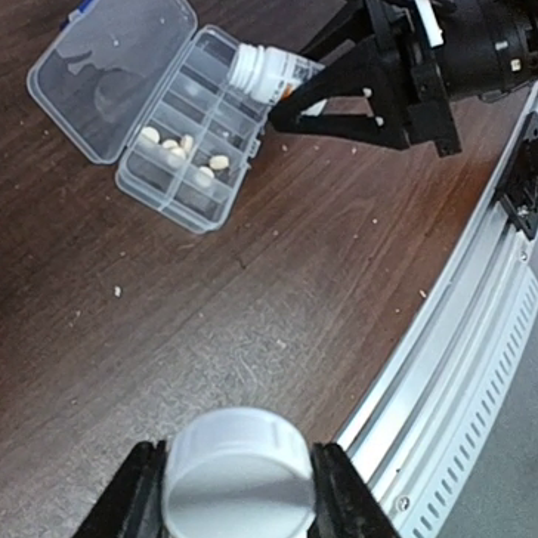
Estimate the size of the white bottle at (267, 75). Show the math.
True size ~ 4.0 cm
Opposite edges: (232, 63), (299, 86)
Apparent size = sqrt((299 - 232)**2 + (86 - 63)**2) = 71 px
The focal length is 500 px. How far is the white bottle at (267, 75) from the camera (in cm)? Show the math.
Distance = focal length * true size / apparent size = 500 * 4.0 / 71 = 28.2 cm
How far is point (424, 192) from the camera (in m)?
0.390
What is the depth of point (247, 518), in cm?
7.9
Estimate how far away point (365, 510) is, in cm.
6.7
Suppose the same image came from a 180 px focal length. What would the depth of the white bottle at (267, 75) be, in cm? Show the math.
Distance = focal length * true size / apparent size = 180 * 4.0 / 71 = 10.1 cm
